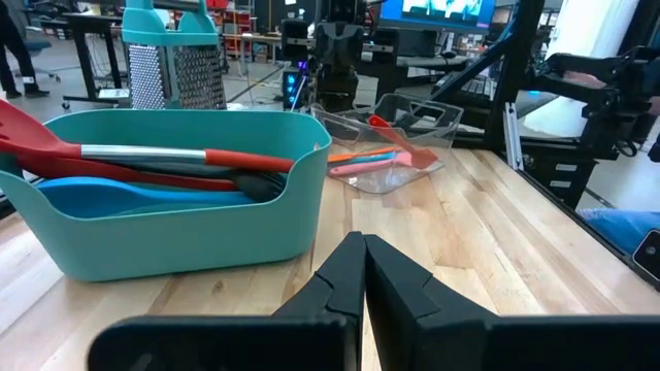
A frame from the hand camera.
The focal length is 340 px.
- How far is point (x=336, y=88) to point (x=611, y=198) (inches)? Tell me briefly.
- The vector from point (x=336, y=88) to point (x=611, y=198) has a length of 107.8in.
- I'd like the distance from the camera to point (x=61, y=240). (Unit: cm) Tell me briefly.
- In camera coordinates, point (x=61, y=240) has a depth of 26.0cm.
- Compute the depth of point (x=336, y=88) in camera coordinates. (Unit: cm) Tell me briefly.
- The camera is separated from point (x=336, y=88) by 61.1cm.
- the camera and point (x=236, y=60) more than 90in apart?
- yes
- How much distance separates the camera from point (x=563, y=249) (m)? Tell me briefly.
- From where the picture was taken, point (x=563, y=249) is about 0.399m away.
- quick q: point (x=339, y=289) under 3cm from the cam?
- no
